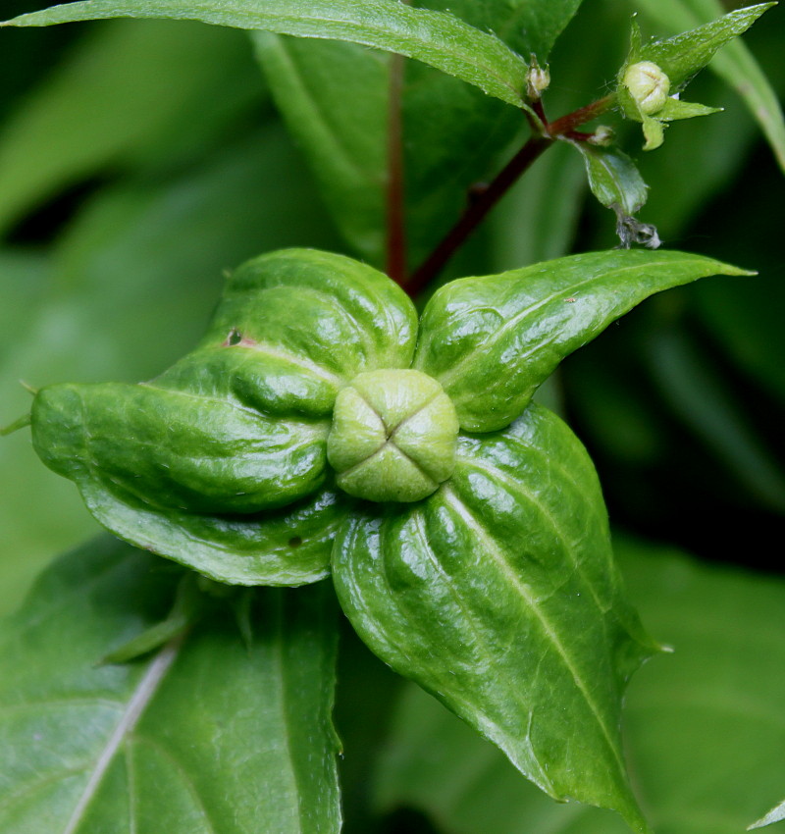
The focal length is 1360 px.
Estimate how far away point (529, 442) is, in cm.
10.3
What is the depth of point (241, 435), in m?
0.100
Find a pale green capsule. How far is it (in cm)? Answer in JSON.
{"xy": [392, 436], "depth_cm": 9.9}
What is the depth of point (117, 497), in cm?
10.3
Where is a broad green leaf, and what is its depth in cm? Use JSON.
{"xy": [506, 604], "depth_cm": 10.0}
